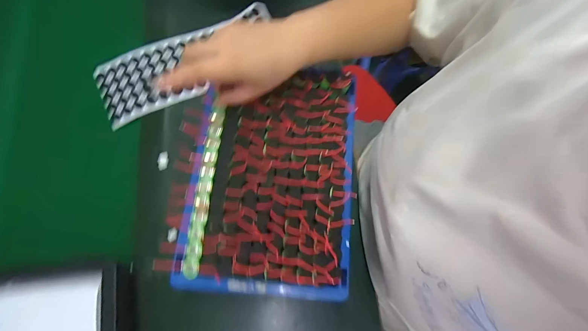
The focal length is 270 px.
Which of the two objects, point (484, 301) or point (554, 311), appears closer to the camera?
point (554, 311)

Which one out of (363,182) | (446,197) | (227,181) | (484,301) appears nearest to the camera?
(484,301)

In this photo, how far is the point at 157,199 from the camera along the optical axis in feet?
1.336

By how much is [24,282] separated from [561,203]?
1.656 feet

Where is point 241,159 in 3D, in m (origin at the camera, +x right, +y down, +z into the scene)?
(-0.064, -0.007, 0.330)

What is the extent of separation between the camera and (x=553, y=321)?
173 millimetres

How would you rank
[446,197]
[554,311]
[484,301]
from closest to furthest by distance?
1. [554,311]
2. [484,301]
3. [446,197]

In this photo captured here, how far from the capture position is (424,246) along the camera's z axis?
0.245 meters

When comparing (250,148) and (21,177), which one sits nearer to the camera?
(250,148)

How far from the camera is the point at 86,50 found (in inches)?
27.59

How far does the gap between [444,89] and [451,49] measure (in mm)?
60

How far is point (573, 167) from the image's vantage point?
176 millimetres

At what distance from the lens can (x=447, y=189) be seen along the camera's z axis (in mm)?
234

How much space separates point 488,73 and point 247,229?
0.275 m

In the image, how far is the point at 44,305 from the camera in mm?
302

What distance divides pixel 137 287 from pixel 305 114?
315mm

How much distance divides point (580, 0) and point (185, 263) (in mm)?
400

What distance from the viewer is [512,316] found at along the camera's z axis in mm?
189

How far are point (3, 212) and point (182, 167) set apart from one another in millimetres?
290

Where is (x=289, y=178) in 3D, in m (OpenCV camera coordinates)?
(-0.005, 0.016, 0.329)

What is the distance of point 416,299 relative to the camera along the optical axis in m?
0.252

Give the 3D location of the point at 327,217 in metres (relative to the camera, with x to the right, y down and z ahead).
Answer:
(0.040, 0.062, 0.322)

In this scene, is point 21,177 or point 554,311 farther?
point 21,177
